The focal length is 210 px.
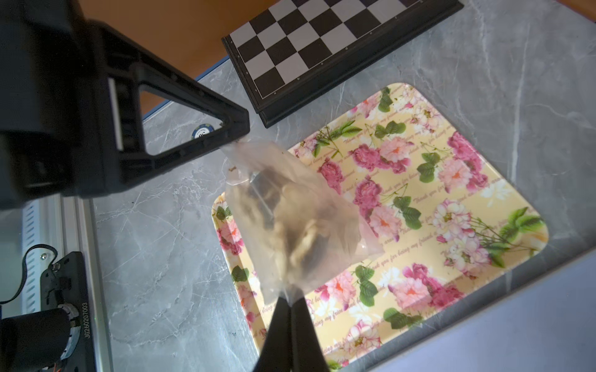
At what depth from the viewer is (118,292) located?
0.29 meters

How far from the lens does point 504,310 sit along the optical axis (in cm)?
18.6

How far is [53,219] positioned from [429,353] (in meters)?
0.57

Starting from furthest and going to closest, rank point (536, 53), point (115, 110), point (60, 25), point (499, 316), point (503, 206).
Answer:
1. point (536, 53)
2. point (503, 206)
3. point (499, 316)
4. point (115, 110)
5. point (60, 25)

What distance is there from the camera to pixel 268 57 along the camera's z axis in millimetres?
298

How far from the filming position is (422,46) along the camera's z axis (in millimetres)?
286

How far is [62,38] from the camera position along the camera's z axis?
0.209ft

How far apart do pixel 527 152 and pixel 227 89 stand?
1.309 feet

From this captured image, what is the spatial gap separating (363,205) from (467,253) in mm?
106

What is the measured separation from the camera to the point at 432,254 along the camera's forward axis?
211 millimetres

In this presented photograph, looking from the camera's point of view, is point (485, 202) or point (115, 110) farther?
point (485, 202)

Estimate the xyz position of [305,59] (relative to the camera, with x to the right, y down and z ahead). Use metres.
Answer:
(0.019, -0.153, 0.280)

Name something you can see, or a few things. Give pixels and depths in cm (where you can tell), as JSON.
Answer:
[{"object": "bag", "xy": [300, 209]}, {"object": "tray", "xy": [468, 193], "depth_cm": 22.0}]

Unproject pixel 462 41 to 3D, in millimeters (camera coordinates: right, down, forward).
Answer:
(226, -172, 274)

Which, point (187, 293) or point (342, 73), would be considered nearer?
point (187, 293)

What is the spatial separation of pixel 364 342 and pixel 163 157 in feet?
0.74

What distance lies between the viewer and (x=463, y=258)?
8.06 inches

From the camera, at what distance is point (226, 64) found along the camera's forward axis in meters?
0.37
